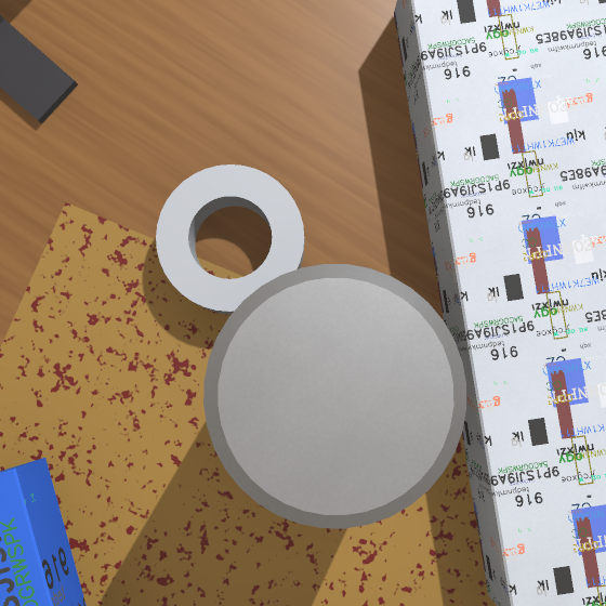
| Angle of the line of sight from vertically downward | 4 deg |
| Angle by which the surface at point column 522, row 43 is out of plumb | 90 deg |
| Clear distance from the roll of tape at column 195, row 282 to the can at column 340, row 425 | 5 millimetres |
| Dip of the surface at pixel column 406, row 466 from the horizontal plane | 0 deg |
